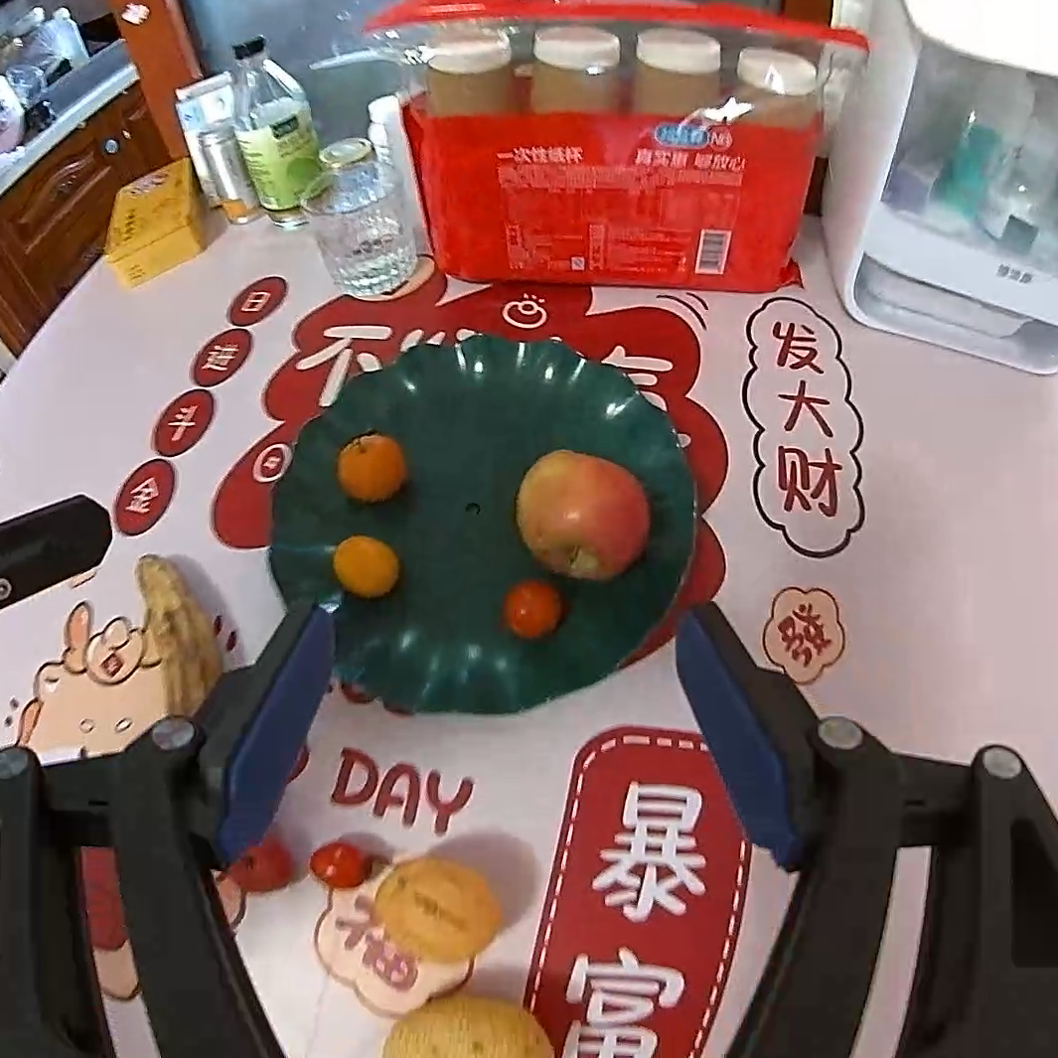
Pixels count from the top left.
Question: Which one would leave more free room on a small plate if set down on it, the green plate at <477, 409> or the apple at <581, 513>?
Answer: the apple

Question: Would placing the apple require more free space than placing the green plate at <477, 409>?
Answer: no

